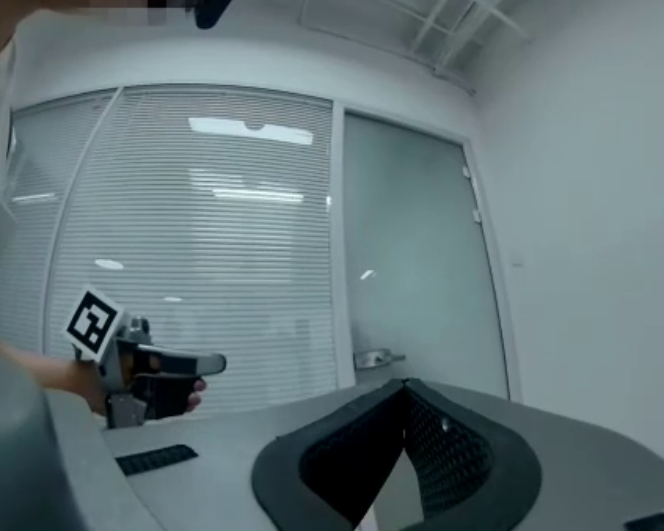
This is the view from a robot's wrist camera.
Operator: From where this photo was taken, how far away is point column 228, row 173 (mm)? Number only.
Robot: 988
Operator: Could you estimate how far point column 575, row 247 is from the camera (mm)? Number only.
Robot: 817
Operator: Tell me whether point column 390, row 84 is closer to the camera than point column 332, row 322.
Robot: no
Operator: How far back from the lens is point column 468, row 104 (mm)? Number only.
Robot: 1549
